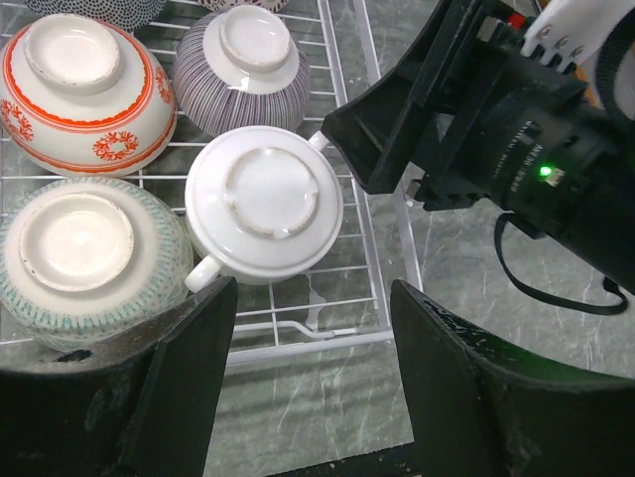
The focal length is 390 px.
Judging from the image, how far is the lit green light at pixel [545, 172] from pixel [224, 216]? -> 0.174 m
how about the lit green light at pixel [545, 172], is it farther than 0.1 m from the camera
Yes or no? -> Yes
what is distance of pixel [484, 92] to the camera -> 0.172 m
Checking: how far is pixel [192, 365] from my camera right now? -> 0.102 m
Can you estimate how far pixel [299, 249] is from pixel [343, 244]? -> 0.119 m
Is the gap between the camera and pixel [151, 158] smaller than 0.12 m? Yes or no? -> No
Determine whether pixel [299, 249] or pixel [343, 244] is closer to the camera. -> Pixel [299, 249]
